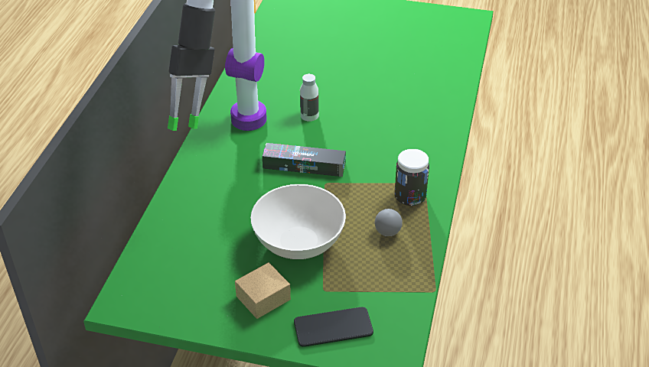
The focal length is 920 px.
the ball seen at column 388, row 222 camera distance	6.1 feet
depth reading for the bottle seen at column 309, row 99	7.0 feet
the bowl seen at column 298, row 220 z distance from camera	6.3 feet
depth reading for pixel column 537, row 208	10.2 feet
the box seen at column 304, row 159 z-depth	6.6 feet
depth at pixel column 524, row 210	10.2 feet
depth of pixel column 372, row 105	7.3 feet
